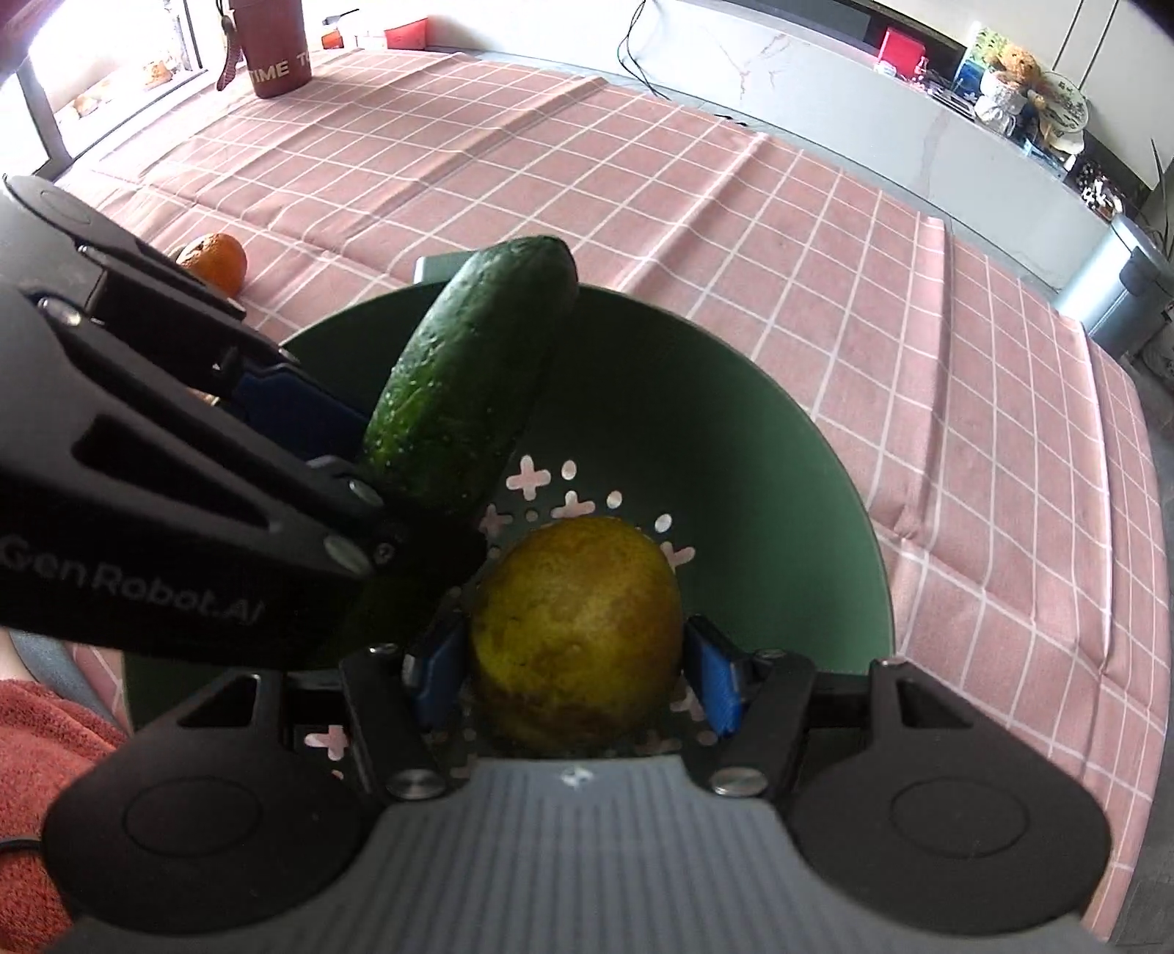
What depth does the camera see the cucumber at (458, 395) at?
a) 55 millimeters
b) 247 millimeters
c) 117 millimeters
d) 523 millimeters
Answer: c)
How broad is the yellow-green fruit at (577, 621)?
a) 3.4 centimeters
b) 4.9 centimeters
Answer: b)
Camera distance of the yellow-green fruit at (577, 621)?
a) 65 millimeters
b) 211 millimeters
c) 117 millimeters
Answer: c)
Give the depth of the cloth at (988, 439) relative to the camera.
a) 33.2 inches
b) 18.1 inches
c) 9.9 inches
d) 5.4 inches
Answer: c)
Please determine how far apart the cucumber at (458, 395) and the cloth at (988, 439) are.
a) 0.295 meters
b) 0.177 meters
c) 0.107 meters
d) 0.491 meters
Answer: a)
